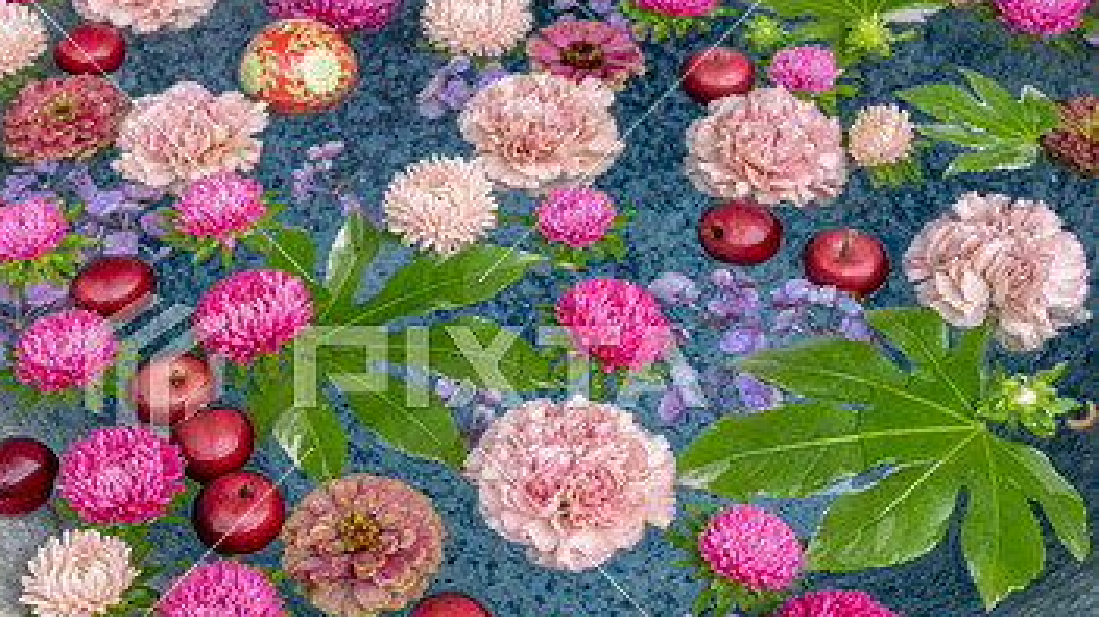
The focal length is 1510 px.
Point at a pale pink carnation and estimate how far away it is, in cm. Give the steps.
Position in the image: (571, 480)
Opposite edges: (464, 468), (671, 493)
Apparent size = √((671 - 464)² + (493 - 468)²) = 209 px
True size ≈ 7.3 cm
Depth = focal length × true size / apparent size = 1510 × 7.3 / 209 = 52.7 cm
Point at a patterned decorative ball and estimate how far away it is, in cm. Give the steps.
Position in the image: (299, 67)
Opposite edges: (239, 67), (355, 67)
Apparent size = 355 - 239 = 116 px
True size ≈ 4.9 cm
Depth = focal length × true size / apparent size = 1510 × 4.9 / 116 = 63.8 cm
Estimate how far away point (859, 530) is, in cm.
53.1
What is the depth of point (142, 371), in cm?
57.2
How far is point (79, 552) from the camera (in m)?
0.529
